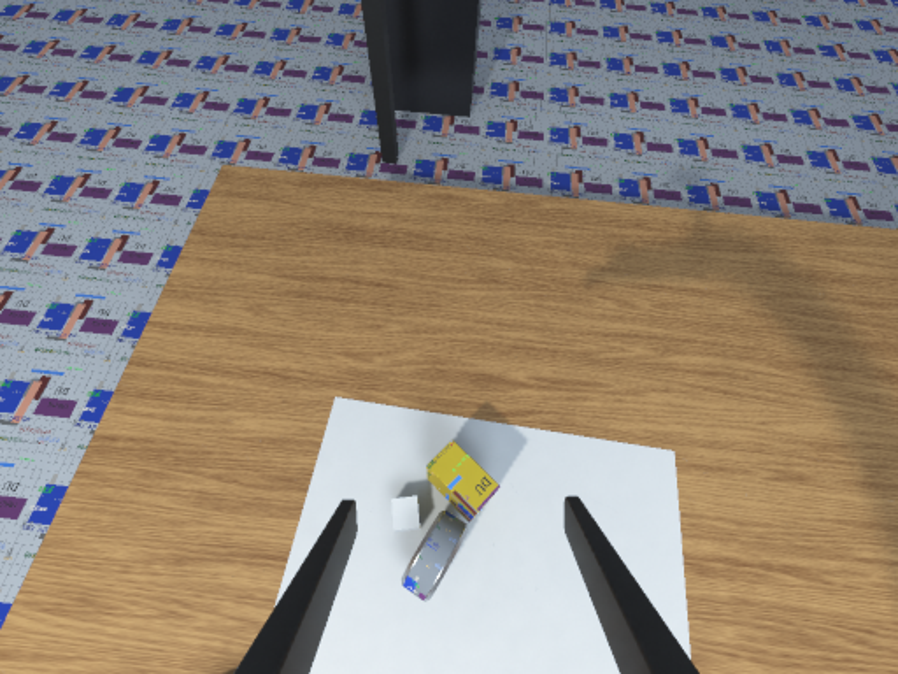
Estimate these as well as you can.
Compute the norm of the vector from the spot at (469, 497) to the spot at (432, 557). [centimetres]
About 7 cm.
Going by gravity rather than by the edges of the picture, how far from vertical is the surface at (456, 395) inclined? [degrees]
About 90°.
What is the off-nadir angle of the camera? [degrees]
About 27°.
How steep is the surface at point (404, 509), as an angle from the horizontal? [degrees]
About 0°.
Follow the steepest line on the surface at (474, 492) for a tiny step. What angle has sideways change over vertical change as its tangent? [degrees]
About 90°.
